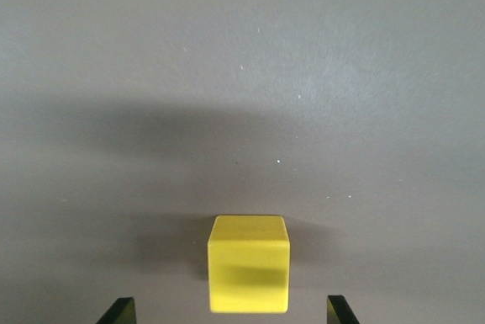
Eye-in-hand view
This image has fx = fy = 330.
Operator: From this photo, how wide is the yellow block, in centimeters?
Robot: 4.9 cm, roughly.
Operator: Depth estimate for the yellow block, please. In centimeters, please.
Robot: It's about 19.7 cm away.
